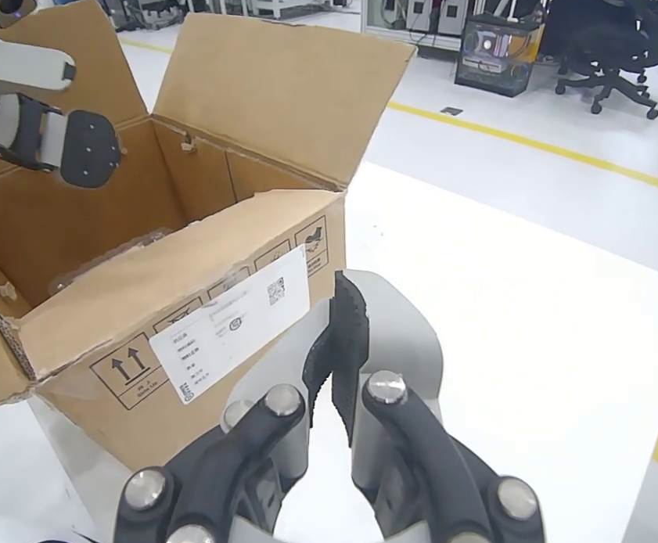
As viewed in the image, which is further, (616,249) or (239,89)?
(616,249)

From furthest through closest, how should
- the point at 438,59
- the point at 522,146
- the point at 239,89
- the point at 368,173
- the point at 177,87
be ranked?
the point at 438,59, the point at 522,146, the point at 368,173, the point at 177,87, the point at 239,89

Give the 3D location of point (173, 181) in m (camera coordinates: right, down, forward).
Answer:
(-0.196, -0.108, 0.475)

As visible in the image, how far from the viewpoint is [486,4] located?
2.79 metres

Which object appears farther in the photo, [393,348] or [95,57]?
[95,57]

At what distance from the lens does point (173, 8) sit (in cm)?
493.4

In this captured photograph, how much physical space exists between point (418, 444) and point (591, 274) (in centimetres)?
47.9

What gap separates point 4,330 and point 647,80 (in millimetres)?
4051

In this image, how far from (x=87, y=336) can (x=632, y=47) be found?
3225 millimetres

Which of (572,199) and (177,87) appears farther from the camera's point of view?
(572,199)

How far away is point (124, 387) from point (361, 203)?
0.43 m

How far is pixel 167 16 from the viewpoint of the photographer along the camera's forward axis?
4868mm

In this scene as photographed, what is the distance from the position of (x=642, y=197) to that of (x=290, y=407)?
7.111 feet

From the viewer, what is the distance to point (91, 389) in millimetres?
202

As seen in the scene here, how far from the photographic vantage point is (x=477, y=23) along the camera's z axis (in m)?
2.57

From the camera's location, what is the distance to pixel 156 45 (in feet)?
13.40

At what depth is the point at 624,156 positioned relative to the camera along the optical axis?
1.93 meters

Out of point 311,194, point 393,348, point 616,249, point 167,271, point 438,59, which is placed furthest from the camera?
point 438,59

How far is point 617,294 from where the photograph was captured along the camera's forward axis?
0.41 meters

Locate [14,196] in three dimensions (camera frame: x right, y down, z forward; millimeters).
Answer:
(-311, -73, 371)

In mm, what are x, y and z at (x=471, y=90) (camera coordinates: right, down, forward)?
(978, -1260, 2677)

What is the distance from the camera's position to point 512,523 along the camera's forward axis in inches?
2.36

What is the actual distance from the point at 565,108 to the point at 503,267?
8.395 feet
